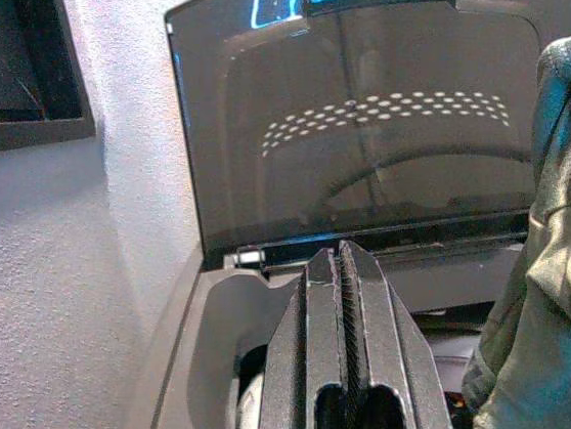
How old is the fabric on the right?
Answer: The photo can't show that.
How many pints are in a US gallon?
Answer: Eight pints
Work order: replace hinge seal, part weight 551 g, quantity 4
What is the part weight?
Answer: The part weight is 551 g.
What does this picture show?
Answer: A dark gripper reaches toward an open grey compartment with a glossy raised lid, beside a textured white wall and some wrinkled fabric.
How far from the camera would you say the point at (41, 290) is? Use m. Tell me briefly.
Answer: 0.422 m or so.
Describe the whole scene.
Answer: A glossy dark lid stands open above a grey compartment, with rows of light spots reflected in it. A textured white wall is on the left, and wrinkled greenish-grey fabric hangs on the right. The gripper's dark jaws point into the scene from the bottom.
